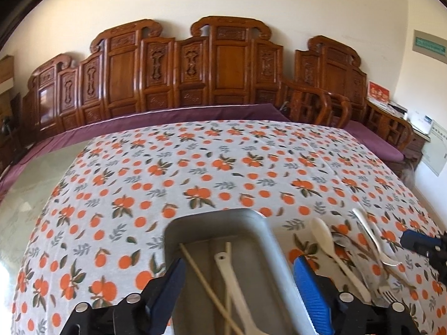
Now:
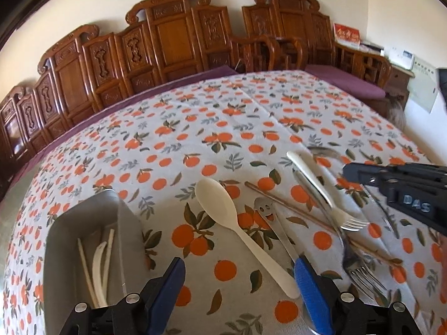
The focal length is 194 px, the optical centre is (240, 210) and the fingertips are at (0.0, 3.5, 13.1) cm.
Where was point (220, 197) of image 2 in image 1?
[326, 234]
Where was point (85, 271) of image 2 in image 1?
[200, 277]
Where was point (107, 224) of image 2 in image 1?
[220, 236]
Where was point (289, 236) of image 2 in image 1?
[360, 266]
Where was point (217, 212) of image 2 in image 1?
[325, 245]
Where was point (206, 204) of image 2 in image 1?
[319, 237]
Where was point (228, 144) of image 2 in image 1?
[312, 192]
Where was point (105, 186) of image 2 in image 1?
[201, 198]
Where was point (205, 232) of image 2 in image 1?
[312, 256]
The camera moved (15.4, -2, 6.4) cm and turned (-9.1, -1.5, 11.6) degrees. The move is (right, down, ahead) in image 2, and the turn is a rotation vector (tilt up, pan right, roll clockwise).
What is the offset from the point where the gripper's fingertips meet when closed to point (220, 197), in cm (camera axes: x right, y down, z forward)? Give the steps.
Match in image 1: (326, 234)
Lens distortion: too large to triangulate
Depth ~ 20.7 cm
Right of the camera = (x - centre x) * depth / focal length = (220 - 240) * 20.7 / 194 = -2.1 cm
Down from the camera = (y - centre y) * depth / focal length = (197 - 210) * 20.7 / 194 = -1.4 cm
From the fingertips = (right, down, depth) - fingertips = (-2.1, -1.4, 20.7) - (0.0, 3.5, 13.1) = (-2.1, -4.9, 7.6) cm
Between the fingers? no
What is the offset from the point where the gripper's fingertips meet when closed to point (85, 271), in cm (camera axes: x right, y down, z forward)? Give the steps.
Match in image 1: (200, 277)
Lens distortion: too large to triangulate
Depth ~ 16.4 cm
Right of the camera ~ -18.3 cm
Down from the camera ~ 7.2 cm
From the fingertips = (right, down, depth) - fingertips = (-18.3, 7.2, 16.4) - (0.0, 3.5, 13.1) = (-18.3, 3.7, 3.3) cm
Between the fingers? no
